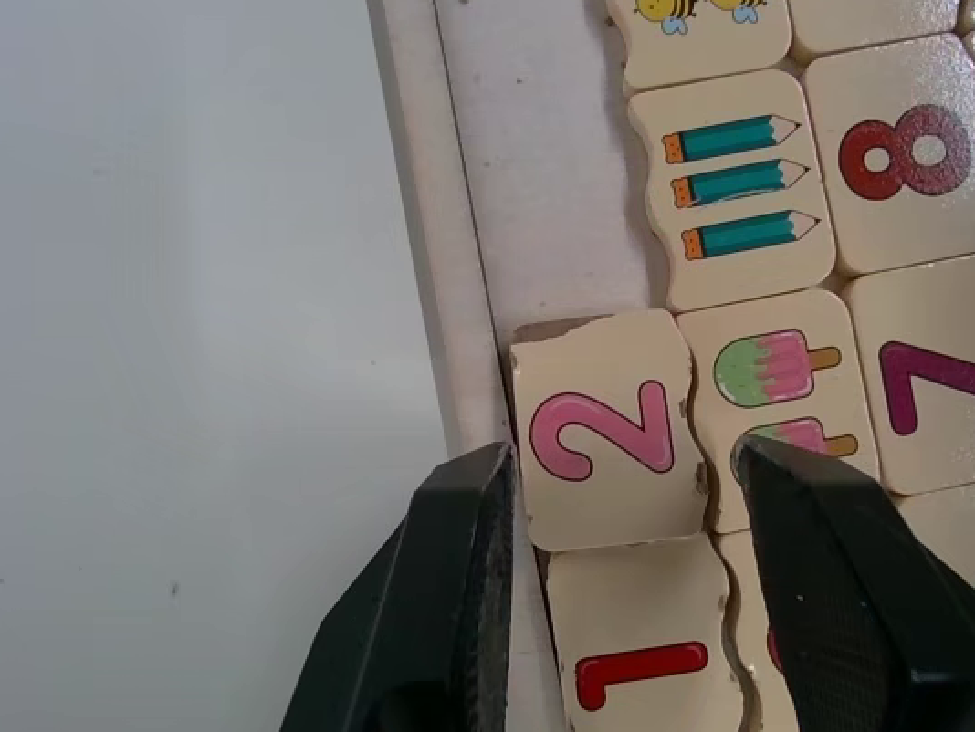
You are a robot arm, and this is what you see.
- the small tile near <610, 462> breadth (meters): 0.026
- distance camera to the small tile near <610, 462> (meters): 0.113
